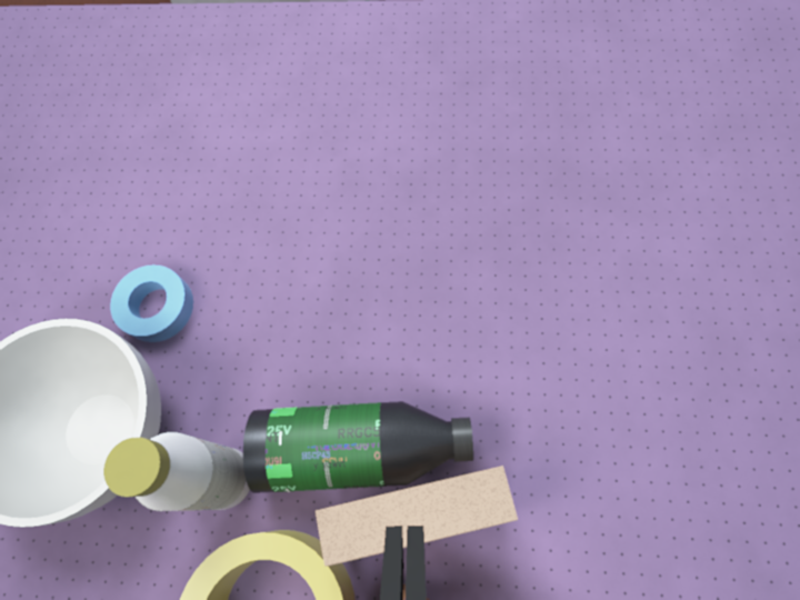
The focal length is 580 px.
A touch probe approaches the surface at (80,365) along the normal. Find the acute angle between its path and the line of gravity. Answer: 48°
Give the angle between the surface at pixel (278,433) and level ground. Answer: 15°
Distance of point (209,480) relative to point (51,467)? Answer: 6 in
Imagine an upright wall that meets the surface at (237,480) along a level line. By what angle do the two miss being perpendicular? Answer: 90°
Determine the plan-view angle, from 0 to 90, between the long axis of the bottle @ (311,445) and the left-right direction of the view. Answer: 3°
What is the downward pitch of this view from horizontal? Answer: 70°
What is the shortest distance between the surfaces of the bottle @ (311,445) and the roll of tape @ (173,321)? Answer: 4 in
